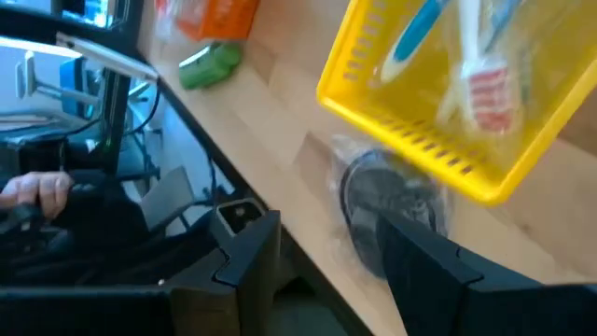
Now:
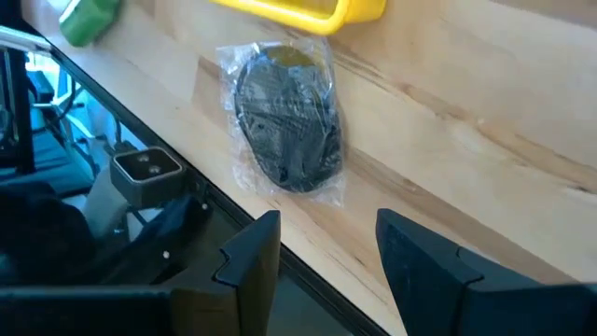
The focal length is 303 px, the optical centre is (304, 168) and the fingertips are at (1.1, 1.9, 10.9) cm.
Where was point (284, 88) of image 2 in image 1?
[399, 193]
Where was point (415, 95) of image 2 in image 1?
[533, 236]
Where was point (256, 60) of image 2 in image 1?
[371, 158]
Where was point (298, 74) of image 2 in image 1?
[416, 188]
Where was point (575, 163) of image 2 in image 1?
out of view
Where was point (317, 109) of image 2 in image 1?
[430, 223]
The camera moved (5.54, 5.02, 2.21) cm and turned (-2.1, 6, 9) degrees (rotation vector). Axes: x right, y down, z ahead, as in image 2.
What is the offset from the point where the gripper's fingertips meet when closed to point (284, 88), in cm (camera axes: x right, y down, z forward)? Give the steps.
Match in image 1: (399, 193)
Lens distortion: small
With the camera's turn undone = (399, 193) rotated by (2.1, -6, -9) degrees = (367, 169)
Shift in x = 367 - 284 = 83 px
Pixels from centre = 367 - 304 = 63 px
Depth = (focal length · move right - pixels from centre · move ahead) / shift = (303 · 5.54 - 63 · 2.21) / 83 = (1678.62 - 139.23) / 83 = 1539.39 / 83 = 18.5 cm
Right of the camera = (x - centre x) · depth / focal length = (284 - 304) · 18.5 / 303 = -1.2 cm
Down from the camera = (y - centre y) · depth / focal length = (88 - 168) · 18.5 / 303 = -4.9 cm
From the fingertips = (right, down, depth) - fingertips = (-1.2, -4.9, 18.5) - (1.1, 1.9, 10.9) = (-2.3, -6.8, 7.6) cm
Between the fingers? no
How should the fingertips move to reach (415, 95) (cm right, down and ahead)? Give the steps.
Match in image 1: (533, 236)
Lens distortion: small
With the camera's turn undone = (533, 236) rotated by (2.1, -6, -9) degrees = (492, 189)
Shift in y = 189 - 95 = 94 px
Pixels from centre = 189 - 168 = 21 px
Depth = (focal length · move down - pixels from centre · move ahead) / shift = (303 · 5.02 - 21 · 2.21) / 94 = (1521.06 - 46.41) / 94 = 1474.65 / 94 = 15.7 cm
Right of the camera = (x - centre x) · depth / focal length = (415 - 304) · 15.7 / 303 = 5.8 cm
Down from the camera = (y - centre y) · depth / focal length = (95 - 168) · 15.7 / 303 = -3.8 cm
From the fingertips = (right, down, depth) - fingertips = (5.8, -3.8, 15.7) - (1.1, 1.9, 10.9) = (4.7, -5.7, 4.8) cm
Between the fingers? no
